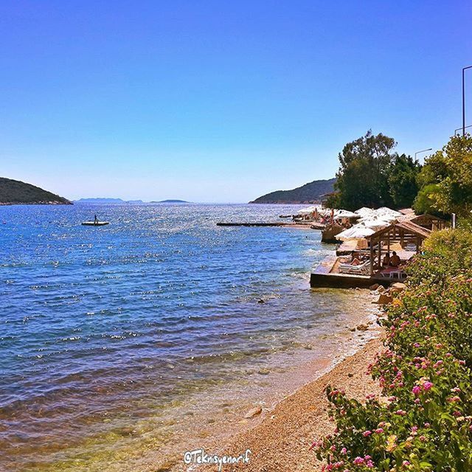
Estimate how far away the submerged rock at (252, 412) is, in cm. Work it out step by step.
Edge pixels: (244, 417), (262, 408)
Actual size: about 40.0 cm
Apparent size = sqrt((262 - 244)^2 + (417 - 408)^2) = 20 px
Focal length: about 450 px
Depth = focal length * actual size / apparent size = 450 * 40.0 / 20 = 900.0 cm
